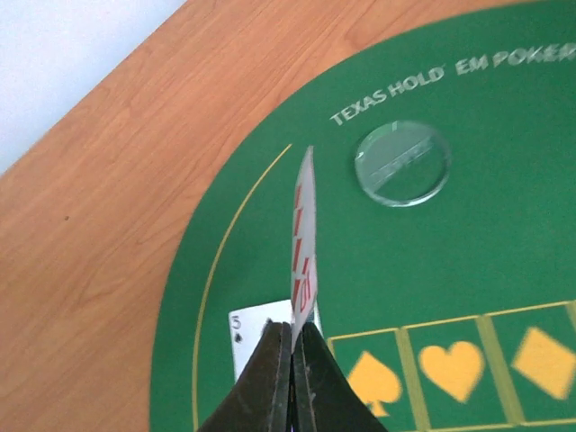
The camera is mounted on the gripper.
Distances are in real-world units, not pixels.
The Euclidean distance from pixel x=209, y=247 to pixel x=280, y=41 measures 19 cm.
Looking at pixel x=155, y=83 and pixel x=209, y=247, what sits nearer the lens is pixel x=209, y=247.
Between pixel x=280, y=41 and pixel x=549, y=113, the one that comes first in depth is pixel x=549, y=113.
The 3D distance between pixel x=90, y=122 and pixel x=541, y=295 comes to 41 cm.
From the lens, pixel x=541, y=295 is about 19 cm away.
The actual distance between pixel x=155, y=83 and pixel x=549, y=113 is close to 33 cm.
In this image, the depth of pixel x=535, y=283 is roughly 19 cm.
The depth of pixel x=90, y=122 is 36 cm.
